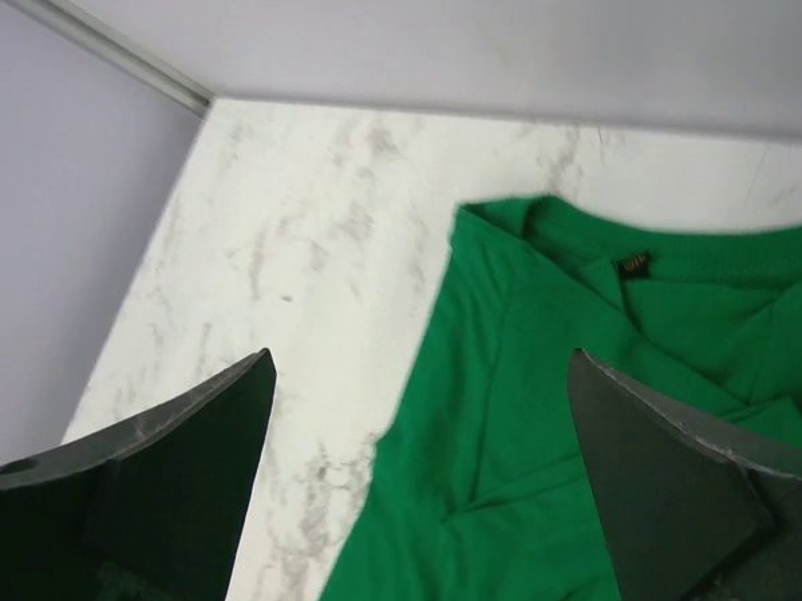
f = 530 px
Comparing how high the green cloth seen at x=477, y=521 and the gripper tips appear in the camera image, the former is lower.
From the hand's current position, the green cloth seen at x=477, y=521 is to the right.
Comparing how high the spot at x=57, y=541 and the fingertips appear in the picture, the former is lower.
